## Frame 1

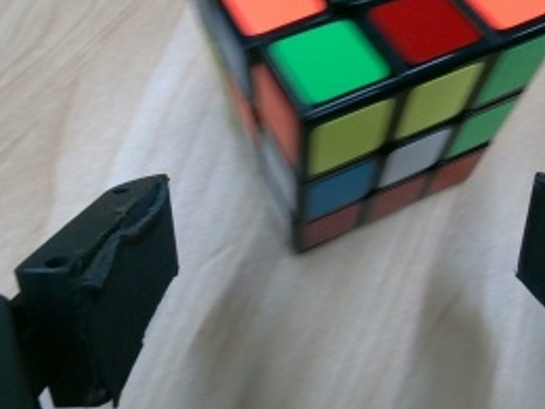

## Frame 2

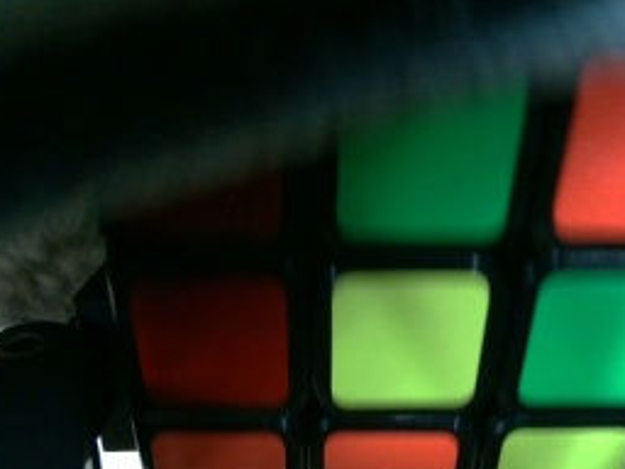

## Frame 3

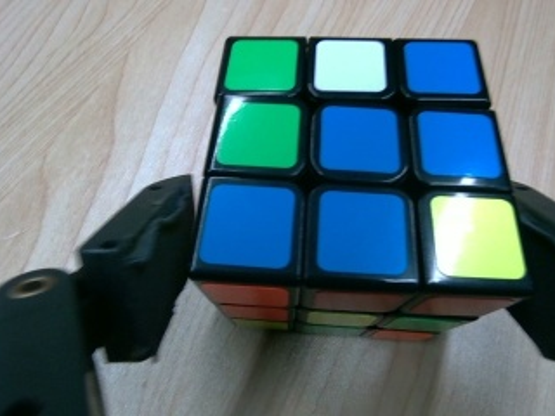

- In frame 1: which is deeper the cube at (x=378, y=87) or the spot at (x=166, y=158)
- It's the spot at (x=166, y=158).
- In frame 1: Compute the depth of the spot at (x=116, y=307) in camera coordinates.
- I'd estimate 7.7 cm.
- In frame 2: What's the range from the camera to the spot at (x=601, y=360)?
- Its depth is about 6.6 cm.
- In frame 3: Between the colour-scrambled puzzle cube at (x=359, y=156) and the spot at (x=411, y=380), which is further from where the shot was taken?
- The spot at (x=411, y=380), it's more distant.
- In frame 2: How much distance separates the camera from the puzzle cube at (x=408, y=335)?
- It's roughly 6.6 cm from the lens.
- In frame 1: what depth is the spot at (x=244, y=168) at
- It's 13.4 cm away.
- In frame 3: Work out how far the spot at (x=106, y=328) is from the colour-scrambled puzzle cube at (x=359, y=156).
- It comes to 5.7 cm.
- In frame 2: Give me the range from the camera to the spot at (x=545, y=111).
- I'd say 5.7 cm.
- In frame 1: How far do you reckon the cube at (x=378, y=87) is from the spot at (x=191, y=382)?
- 7.9 cm or so.
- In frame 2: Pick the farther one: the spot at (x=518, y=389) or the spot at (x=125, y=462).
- The more distant is the spot at (x=125, y=462).
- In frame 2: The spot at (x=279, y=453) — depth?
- Maybe 7.4 cm.
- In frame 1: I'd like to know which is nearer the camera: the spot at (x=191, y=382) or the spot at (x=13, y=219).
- The spot at (x=191, y=382) sits closer.
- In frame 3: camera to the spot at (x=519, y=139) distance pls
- The camera is 13.3 cm from the spot at (x=519, y=139).
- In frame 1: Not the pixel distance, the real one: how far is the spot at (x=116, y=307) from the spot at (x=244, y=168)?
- I get 6.5 cm.
